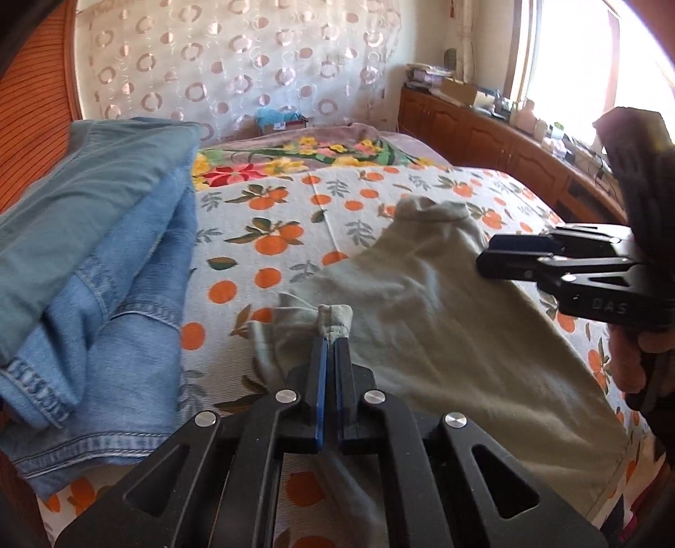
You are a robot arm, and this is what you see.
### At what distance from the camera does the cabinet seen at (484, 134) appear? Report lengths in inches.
46.2

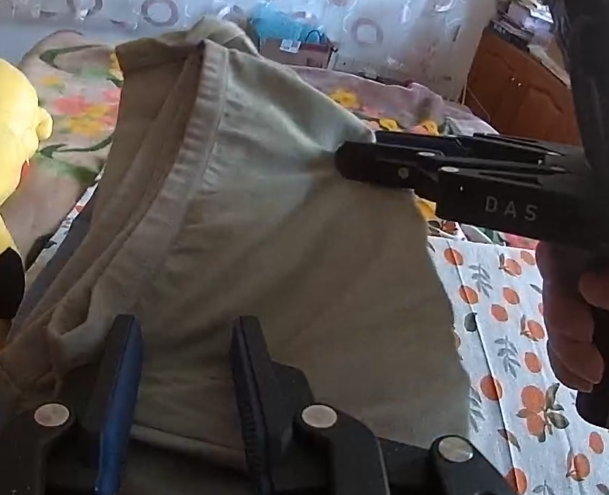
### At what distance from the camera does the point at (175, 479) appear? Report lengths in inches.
4.1

